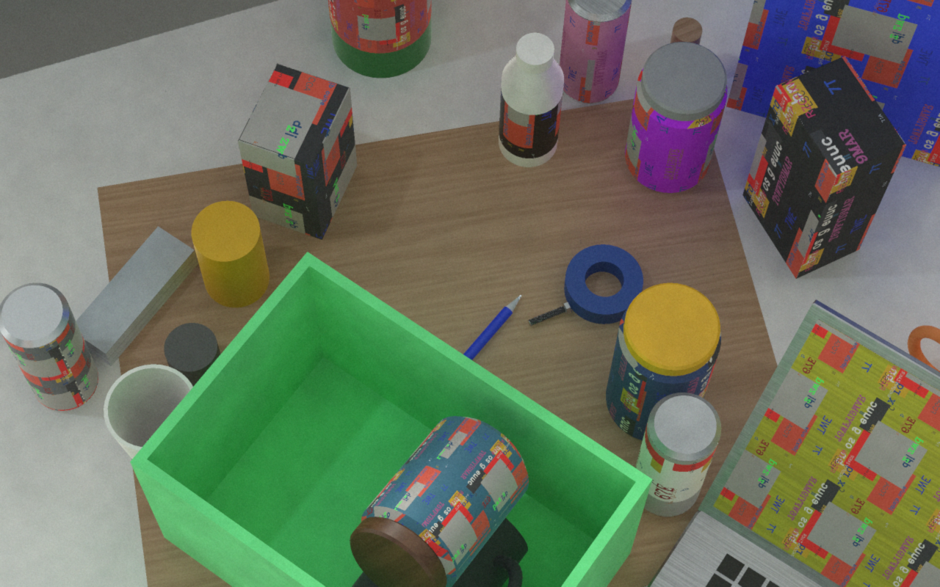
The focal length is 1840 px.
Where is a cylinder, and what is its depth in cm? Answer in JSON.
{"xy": [191, 350], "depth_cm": 144.1}
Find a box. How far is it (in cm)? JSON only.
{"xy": [822, 166], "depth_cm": 137.9}
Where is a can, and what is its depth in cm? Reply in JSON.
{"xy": [593, 48], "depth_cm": 150.9}
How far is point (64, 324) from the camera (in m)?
1.354
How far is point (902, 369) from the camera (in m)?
1.298
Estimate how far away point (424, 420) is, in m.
1.450
